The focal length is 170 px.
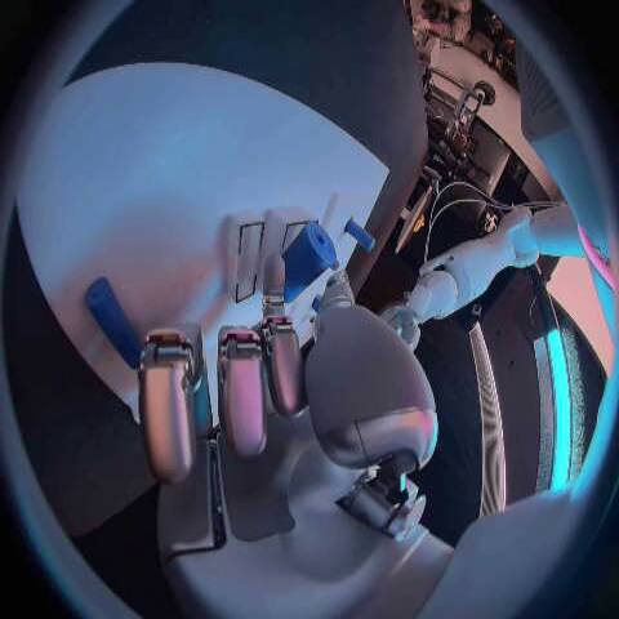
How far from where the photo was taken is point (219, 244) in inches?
4.10

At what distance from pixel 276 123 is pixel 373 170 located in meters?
0.18

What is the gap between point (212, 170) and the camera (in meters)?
0.07

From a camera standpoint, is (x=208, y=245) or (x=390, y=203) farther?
(x=390, y=203)

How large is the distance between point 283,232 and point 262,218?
0.02 metres

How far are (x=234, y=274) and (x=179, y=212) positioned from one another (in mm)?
53

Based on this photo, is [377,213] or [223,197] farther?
[377,213]

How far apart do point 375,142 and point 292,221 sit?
0.16 meters

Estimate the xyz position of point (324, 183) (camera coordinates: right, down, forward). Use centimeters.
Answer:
(1.8, -9.6, 15.1)

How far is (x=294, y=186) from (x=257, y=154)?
44 millimetres

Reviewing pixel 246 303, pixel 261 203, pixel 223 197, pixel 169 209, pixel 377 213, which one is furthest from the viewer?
pixel 377 213

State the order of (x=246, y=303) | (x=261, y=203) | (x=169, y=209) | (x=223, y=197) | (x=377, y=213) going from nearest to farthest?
(x=169, y=209)
(x=223, y=197)
(x=261, y=203)
(x=246, y=303)
(x=377, y=213)

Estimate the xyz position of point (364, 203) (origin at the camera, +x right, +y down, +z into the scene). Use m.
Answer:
(0.093, -0.134, 0.248)

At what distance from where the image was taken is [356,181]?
0.19 metres

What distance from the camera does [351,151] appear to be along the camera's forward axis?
0.490ft

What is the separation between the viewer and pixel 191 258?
9.2cm

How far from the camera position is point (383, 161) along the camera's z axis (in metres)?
0.22

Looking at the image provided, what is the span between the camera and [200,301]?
0.12 metres

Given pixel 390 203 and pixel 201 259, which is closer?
pixel 201 259

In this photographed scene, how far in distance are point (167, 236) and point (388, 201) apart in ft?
1.41

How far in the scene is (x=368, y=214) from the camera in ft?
0.95

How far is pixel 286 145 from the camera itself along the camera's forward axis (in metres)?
0.10

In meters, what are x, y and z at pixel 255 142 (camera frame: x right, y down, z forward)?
(-0.029, -0.078, 0.082)
